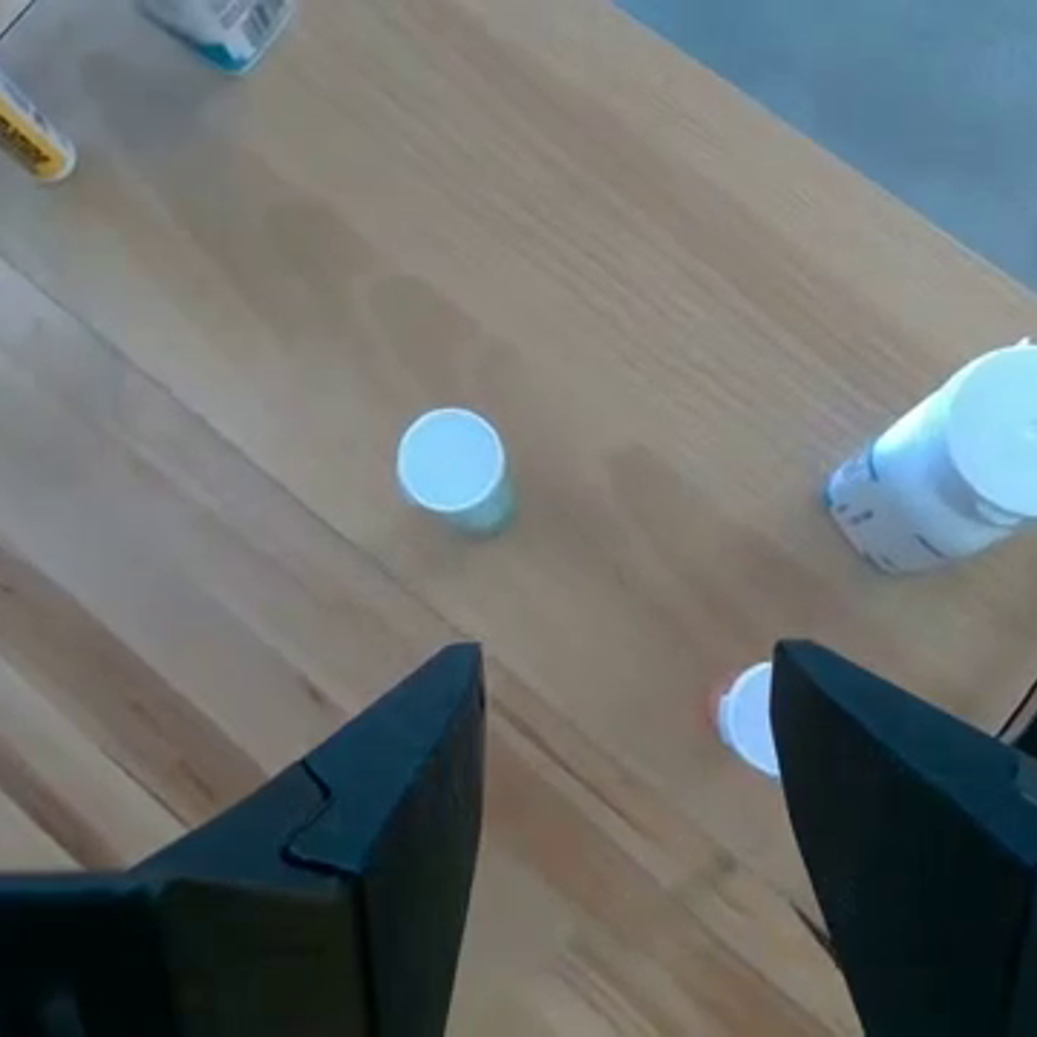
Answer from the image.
- If the camera image is displayed rotated a half-turn, which side, right or left, would the larger white bottle at pixel x=983, y=447 be on relative to the pale teal bottle at pixel x=447, y=459?
= left
- Suppose a sheet of paper hides the photo's left half. Would most of the larger white bottle at pixel x=983, y=447 be hidden?
= no
